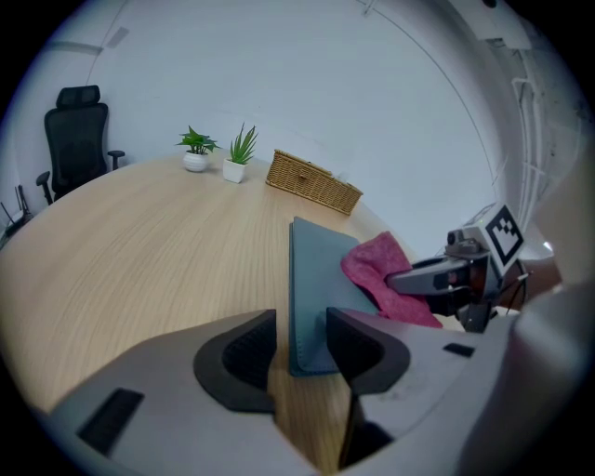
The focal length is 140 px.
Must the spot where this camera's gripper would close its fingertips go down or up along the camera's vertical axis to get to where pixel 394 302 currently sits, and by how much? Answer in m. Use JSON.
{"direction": "down", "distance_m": 0.029}

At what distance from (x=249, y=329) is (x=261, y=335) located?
0.014m

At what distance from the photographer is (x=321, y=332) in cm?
11.0

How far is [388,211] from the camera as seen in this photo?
1118 mm

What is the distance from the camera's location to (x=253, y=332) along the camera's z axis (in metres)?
0.066

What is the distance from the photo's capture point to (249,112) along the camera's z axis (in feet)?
2.099

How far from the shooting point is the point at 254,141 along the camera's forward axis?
29.46 inches

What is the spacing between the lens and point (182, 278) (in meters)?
0.101

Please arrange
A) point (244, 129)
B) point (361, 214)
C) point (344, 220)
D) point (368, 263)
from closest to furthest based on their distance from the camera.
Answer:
point (368, 263), point (344, 220), point (361, 214), point (244, 129)

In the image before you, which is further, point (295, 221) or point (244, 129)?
point (244, 129)

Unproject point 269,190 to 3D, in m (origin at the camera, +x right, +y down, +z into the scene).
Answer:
(-0.078, -0.126, 0.360)

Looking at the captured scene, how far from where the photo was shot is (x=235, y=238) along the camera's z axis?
0.555 ft

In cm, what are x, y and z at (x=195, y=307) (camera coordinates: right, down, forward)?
(-8.1, 5.6, 9.0)

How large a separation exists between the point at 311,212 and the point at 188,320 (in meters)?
0.320

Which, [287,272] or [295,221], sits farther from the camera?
[295,221]

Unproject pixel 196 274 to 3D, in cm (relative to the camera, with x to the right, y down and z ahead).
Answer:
(-9.4, 3.5, 11.1)

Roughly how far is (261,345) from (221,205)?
21.3cm

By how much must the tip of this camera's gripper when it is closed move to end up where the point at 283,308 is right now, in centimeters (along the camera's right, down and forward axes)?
(-2.2, 1.3, 1.2)

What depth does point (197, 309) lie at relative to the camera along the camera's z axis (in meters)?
0.089

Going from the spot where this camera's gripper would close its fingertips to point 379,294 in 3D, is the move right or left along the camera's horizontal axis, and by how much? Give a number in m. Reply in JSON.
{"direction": "right", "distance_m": 0.096}

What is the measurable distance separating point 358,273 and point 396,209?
1.275 m

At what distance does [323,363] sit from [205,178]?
0.378 meters

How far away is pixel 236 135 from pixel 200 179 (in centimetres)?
69.4

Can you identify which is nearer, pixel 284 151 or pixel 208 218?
pixel 208 218

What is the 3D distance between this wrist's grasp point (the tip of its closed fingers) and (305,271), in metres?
0.049

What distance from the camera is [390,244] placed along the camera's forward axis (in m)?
0.166

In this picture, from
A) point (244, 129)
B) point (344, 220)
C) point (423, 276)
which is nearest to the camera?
point (423, 276)
